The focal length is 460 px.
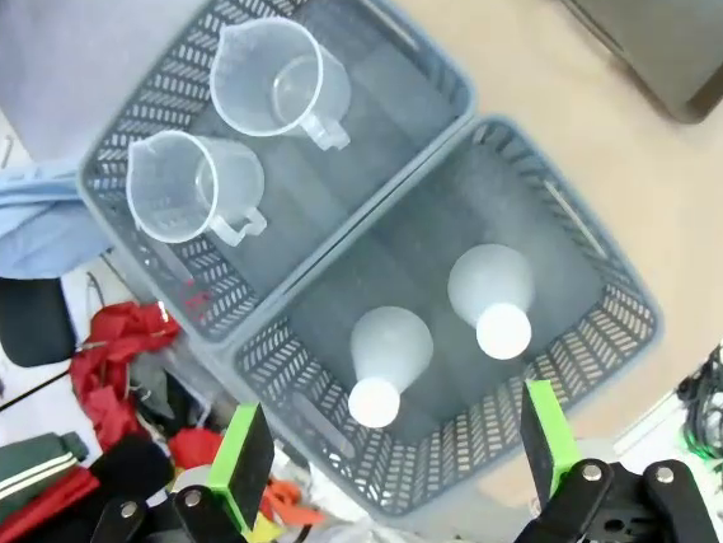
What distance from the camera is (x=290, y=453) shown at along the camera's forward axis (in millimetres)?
1532

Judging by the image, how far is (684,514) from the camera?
68mm

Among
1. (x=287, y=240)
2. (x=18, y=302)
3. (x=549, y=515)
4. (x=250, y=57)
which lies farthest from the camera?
(x=18, y=302)

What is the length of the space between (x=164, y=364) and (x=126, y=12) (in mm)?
1310

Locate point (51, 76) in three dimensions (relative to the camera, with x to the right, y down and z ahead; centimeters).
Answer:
(-129.0, -81.9, 150.0)

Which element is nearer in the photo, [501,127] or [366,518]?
[501,127]

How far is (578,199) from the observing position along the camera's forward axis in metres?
0.300

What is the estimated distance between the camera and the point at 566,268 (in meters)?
0.424

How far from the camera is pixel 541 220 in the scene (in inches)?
16.51

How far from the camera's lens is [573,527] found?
0.075 meters

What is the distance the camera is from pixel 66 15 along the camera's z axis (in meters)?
1.434

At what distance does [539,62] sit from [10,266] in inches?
52.64

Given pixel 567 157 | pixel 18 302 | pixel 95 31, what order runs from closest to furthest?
pixel 567 157 < pixel 18 302 < pixel 95 31

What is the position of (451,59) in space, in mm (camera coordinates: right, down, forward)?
(63, -147, 293)

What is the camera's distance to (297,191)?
46.0 cm

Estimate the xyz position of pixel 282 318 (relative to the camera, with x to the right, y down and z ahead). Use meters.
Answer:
(-0.081, 0.049, 0.471)

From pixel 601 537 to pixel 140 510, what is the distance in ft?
0.344

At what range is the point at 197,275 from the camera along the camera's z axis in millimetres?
436

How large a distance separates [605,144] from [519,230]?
12.6cm

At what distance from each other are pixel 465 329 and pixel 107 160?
1.296 feet

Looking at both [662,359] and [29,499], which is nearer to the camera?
[662,359]

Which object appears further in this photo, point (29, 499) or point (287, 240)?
point (29, 499)

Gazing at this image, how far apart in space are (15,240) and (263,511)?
1.125 metres
